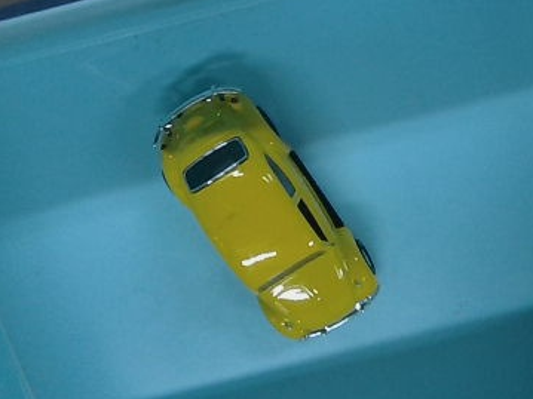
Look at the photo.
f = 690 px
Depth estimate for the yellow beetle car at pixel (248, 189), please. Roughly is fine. 24cm
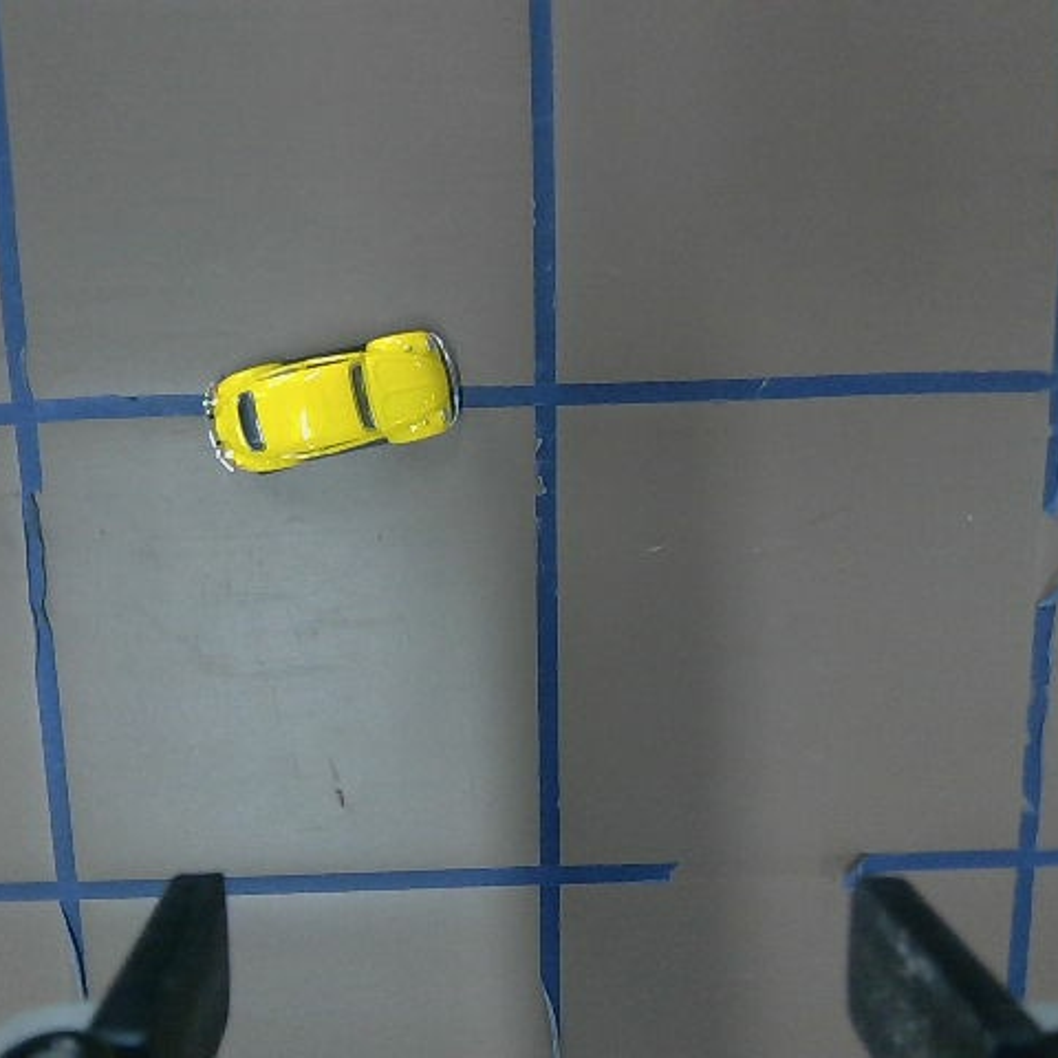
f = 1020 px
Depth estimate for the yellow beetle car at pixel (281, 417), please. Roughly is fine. 45cm
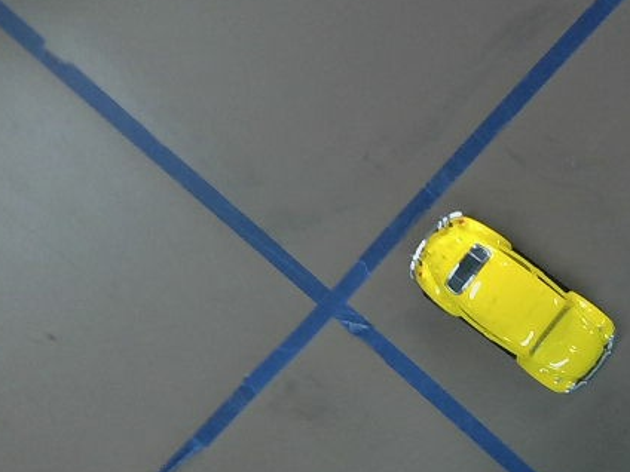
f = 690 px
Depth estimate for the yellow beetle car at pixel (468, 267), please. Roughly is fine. 33cm
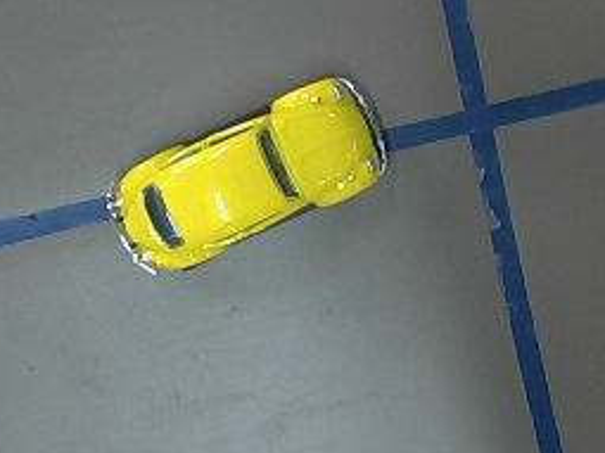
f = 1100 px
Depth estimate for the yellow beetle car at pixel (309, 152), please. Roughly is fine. 41cm
